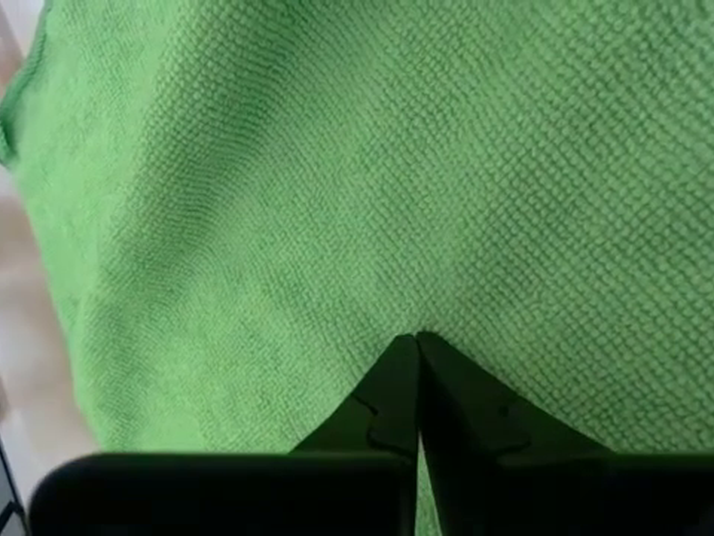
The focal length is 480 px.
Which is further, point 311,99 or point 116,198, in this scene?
point 116,198

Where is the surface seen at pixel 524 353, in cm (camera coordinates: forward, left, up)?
(9.2, -3.2, -1.7)

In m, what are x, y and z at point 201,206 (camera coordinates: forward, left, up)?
(0.137, 0.044, 0.017)

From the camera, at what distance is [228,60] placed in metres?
0.115

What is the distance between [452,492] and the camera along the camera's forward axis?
7.6 cm

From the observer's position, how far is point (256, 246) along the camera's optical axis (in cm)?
13.2

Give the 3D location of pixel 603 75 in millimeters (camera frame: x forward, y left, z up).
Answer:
(80, -42, 33)

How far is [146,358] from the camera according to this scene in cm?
16.4

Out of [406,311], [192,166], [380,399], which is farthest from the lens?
[192,166]

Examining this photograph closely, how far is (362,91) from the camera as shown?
10.7cm

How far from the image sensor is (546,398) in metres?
0.091

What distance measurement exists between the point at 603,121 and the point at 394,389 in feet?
0.188

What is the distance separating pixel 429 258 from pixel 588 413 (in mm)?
42

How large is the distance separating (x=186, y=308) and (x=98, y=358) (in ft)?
0.147

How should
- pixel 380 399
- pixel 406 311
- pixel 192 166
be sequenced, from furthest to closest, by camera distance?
pixel 192 166 > pixel 406 311 > pixel 380 399

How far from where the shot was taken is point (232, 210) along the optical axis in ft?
0.442

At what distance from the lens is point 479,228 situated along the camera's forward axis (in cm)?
9.4

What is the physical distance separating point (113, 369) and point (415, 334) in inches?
4.69

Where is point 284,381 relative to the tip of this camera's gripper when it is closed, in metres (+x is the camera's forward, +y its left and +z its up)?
(0.020, 0.032, -0.011)

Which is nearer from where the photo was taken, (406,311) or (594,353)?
(594,353)

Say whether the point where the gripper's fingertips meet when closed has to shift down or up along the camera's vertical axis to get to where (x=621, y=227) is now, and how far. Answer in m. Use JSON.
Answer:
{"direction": "up", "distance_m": 0.026}

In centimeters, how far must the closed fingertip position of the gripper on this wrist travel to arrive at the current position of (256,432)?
5.7

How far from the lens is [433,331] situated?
0.104m

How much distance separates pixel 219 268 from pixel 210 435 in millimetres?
52

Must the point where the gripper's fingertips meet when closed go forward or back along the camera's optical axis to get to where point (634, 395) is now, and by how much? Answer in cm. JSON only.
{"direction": "back", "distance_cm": 2.6}

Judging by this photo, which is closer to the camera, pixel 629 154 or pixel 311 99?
pixel 629 154
